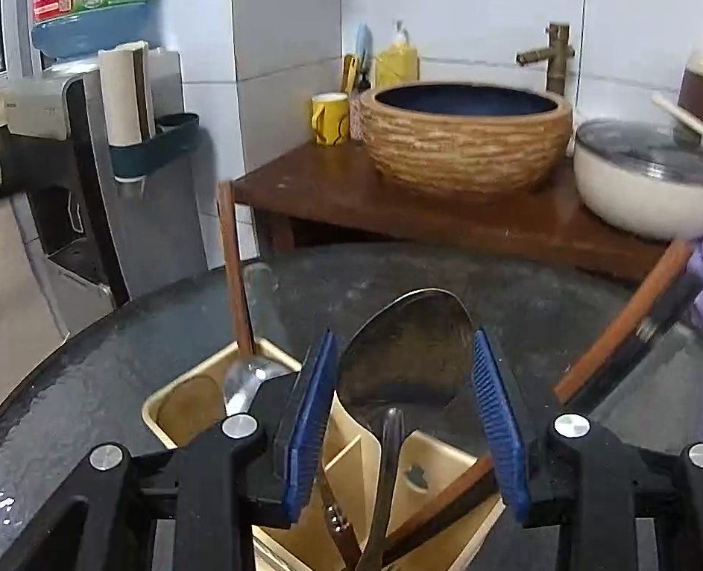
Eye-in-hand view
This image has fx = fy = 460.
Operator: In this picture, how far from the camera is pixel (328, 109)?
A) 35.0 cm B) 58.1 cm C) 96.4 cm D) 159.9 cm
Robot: C)
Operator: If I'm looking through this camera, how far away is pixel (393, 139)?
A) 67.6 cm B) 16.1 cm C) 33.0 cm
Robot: A)
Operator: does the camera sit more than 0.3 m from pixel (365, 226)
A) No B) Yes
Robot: B)
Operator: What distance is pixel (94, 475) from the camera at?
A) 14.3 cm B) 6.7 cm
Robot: B)
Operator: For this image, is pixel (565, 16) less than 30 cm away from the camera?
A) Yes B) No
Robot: B)
